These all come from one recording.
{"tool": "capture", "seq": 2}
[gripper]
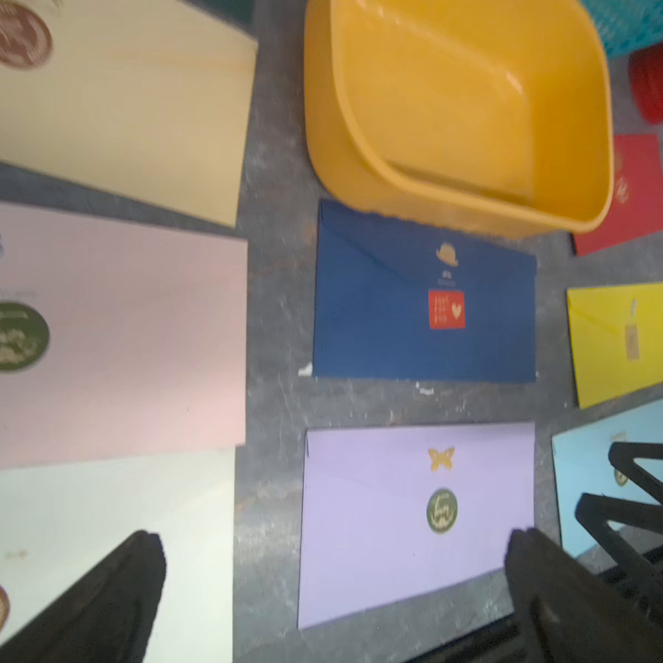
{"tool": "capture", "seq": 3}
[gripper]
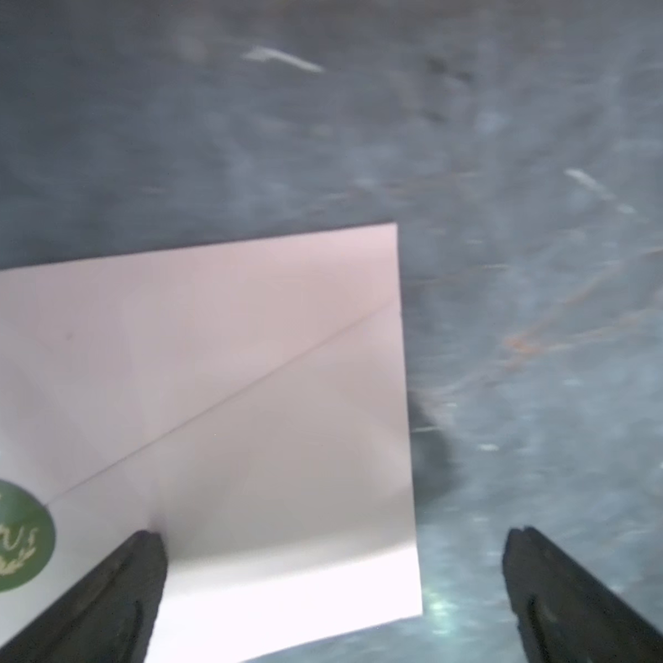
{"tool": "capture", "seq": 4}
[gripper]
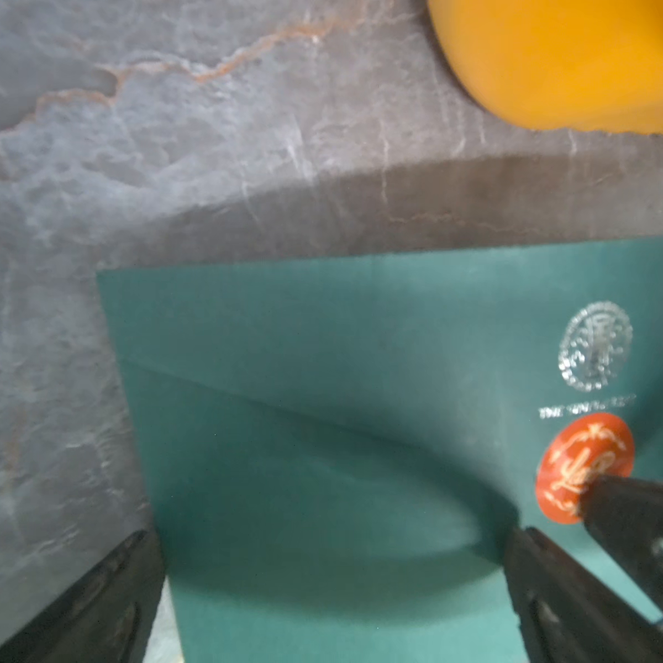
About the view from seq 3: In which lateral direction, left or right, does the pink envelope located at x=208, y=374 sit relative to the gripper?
Left
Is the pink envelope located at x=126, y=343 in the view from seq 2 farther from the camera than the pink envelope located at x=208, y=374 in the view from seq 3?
Yes
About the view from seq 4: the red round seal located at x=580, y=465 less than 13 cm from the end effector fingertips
Yes
